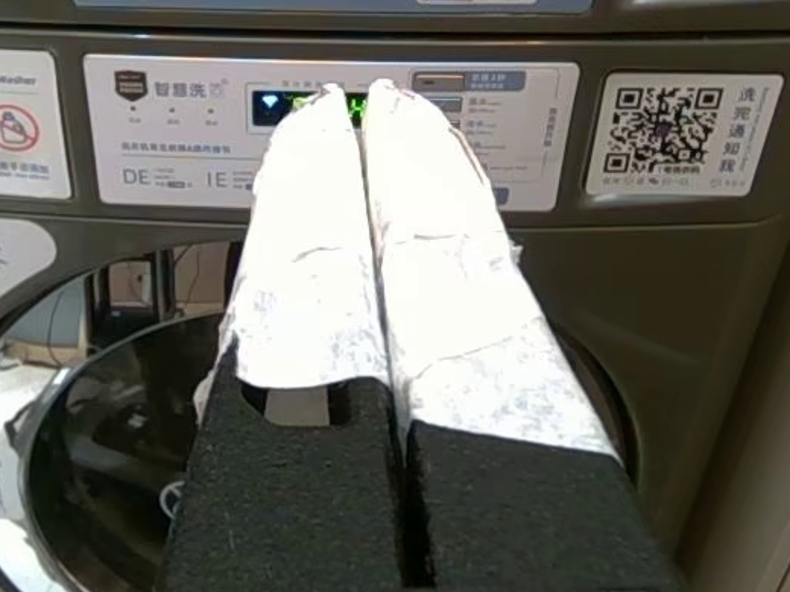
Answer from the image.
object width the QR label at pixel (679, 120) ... 10.4 cm
